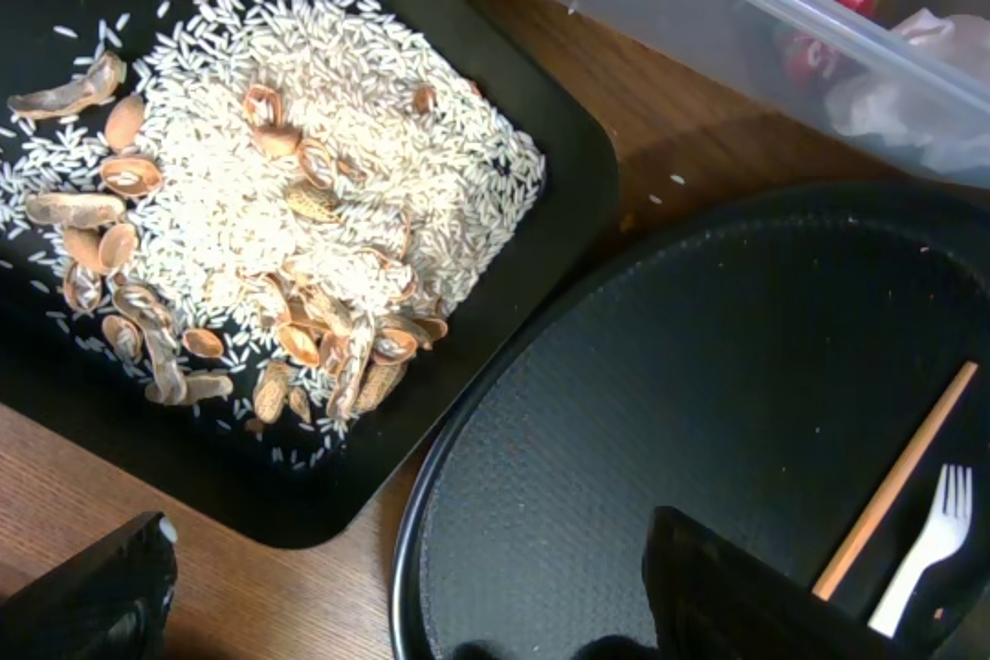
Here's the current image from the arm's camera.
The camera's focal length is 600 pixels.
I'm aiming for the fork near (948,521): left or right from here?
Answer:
right
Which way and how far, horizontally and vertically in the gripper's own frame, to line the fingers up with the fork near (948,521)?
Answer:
right by 28.9 centimeters, down by 16.0 centimeters
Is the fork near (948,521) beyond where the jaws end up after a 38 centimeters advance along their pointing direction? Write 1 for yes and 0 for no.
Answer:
0
